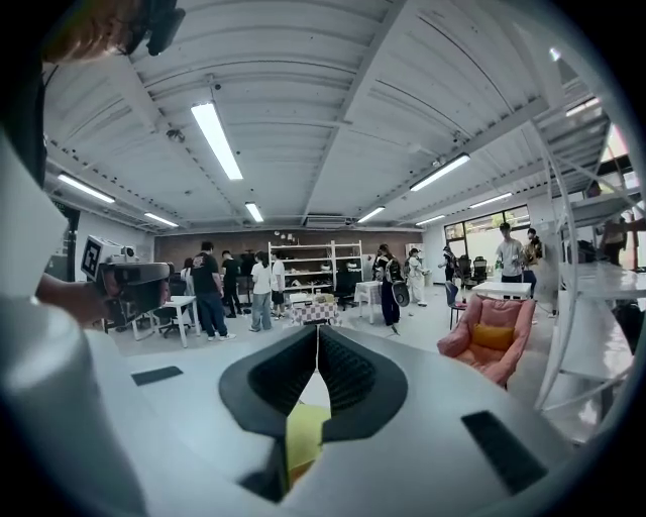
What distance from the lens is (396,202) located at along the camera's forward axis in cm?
402.0

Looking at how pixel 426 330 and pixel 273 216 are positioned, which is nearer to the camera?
pixel 426 330

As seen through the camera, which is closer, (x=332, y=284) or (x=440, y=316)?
(x=440, y=316)

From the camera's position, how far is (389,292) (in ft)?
9.070

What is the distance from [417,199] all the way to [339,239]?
2.761m

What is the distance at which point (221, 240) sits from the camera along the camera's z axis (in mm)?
4734

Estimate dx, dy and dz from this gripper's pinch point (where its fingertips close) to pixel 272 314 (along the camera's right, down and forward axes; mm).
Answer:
(-1207, 1574, 3663)

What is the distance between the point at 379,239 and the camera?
544.0 centimetres

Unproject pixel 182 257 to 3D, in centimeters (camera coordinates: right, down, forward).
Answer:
(-481.1, 18.5, 435.3)

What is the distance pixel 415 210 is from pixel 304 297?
4.721 meters

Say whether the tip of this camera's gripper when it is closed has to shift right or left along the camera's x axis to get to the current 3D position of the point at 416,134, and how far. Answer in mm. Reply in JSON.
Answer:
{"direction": "right", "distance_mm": 1363}

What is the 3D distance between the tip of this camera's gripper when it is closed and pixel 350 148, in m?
2.530

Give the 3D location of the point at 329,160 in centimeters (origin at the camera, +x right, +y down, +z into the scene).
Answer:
(16.3, -132.6, 198.3)

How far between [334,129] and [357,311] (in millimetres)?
3846

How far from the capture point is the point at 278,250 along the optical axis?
486.2 cm

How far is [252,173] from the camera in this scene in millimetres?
2435

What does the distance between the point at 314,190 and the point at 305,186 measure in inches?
12.97

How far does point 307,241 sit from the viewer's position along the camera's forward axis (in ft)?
16.743

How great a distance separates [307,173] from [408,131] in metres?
1.767

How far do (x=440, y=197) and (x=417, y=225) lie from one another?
70.74 inches

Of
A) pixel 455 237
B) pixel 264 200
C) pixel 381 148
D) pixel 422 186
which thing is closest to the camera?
pixel 381 148

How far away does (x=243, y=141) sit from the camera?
1.677 m

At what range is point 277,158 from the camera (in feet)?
6.949

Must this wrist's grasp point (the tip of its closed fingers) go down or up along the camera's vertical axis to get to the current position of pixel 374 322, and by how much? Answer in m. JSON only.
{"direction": "down", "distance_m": 1.414}

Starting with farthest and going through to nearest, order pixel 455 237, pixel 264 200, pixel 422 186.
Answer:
pixel 455 237 → pixel 264 200 → pixel 422 186

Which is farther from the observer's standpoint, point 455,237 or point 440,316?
point 455,237

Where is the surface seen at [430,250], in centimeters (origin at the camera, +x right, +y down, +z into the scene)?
(427.9, -7.2, 505.3)
